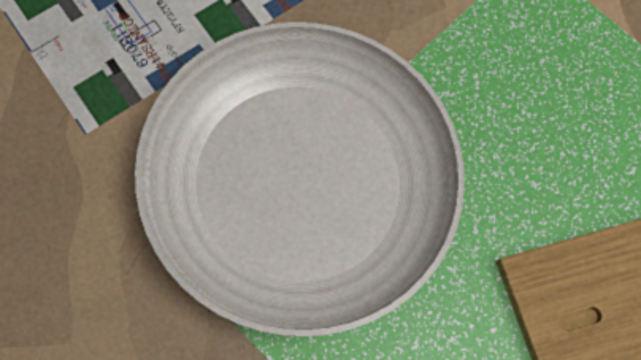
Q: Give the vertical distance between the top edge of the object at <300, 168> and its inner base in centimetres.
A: 2.3
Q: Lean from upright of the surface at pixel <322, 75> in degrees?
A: 69
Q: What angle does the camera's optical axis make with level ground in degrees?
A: 72
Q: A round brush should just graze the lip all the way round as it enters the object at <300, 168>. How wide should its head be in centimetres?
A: 18.6
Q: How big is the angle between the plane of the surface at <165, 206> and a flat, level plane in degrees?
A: 31
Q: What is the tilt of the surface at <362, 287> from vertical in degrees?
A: 66
